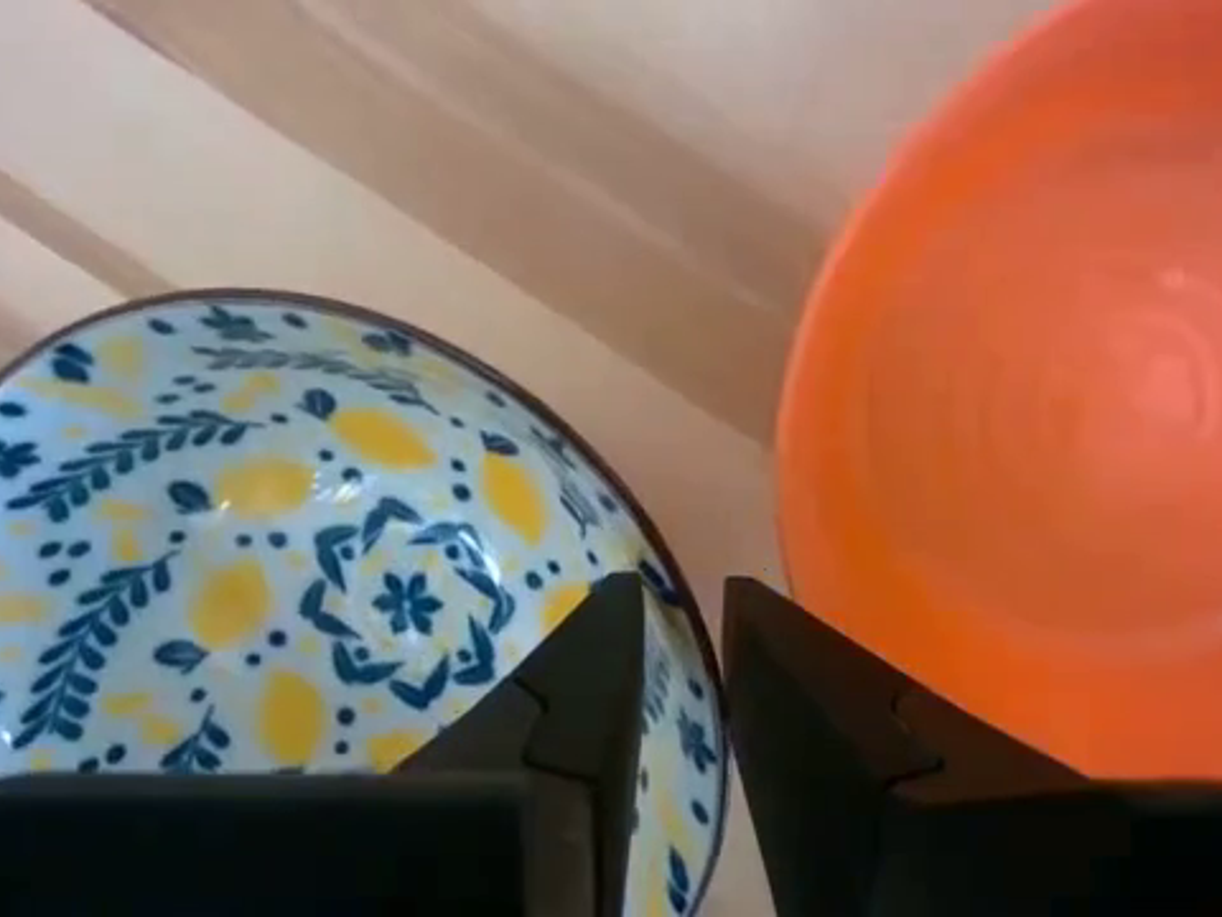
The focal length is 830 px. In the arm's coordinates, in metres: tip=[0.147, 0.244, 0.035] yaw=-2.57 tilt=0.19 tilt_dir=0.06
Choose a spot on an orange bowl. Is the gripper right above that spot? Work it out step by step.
Orange bowl: pixel (1095, 434)
Where the gripper would land: (705, 499)
Offset right in the image ≈ 0.065 m
Offset up in the image ≈ 0.016 m
Image right, in the arm's axes = (cos(yaw), sin(yaw)) = (cos(-2.57), sin(-2.57)) = (-0.841, -0.541)
Image up, in the arm's axes = (-sin(yaw), cos(yaw)) = (0.541, -0.841)
Move = offset right × image right + offset up × image up = 0.065 × (-0.841, -0.541) + 0.016 × (0.541, -0.841) = (-0.046, -0.049) m
Target = tip + move = (0.147, 0.244) + (-0.046, -0.049) = (0.101, 0.195) m
Distance to move = √((-0.046)² + (-0.049)²) = 0.067 m
Lined up (within 0.02 m)? 0.067 ≥ 0.02, so no
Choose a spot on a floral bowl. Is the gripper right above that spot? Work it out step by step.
Floral bowl: pixel (263, 526)
Where the gripper would land: (705, 499)
Offset right in the image ≈ -0.079 m
Offset up in the image ≈ -0.003 m
Image right, in the arm's axes = (cos(yaw), sin(yaw)) = (cos(-2.57), sin(-2.57)) = (-0.841, -0.541)
Image up, in the arm's axes = (-sin(yaw), cos(yaw)) = (0.541, -0.841)
Move = offset right × image right + offset up × image up = -0.079 × (-0.841, -0.541) + (-0.003) × (0.541, -0.841) = (0.065, 0.045) m
Target = tip + move = (0.147, 0.244) + (0.065, 0.045) = (0.212, 0.289) m
Distance to move = √(0.065² + 0.045²) = 0.079 m
Lined up (within 0.02 m)? 0.079 ≥ 0.02, so no
